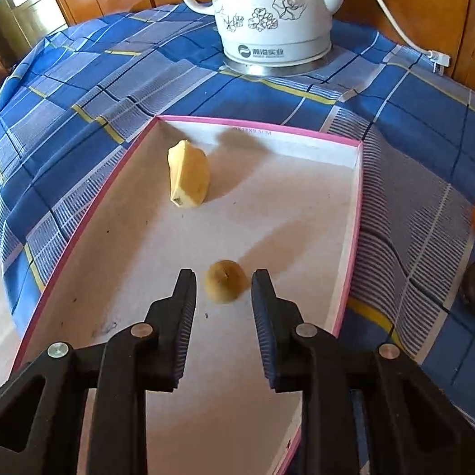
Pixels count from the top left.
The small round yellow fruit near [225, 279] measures 0.03 meters across.
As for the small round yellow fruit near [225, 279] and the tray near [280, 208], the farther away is the tray.
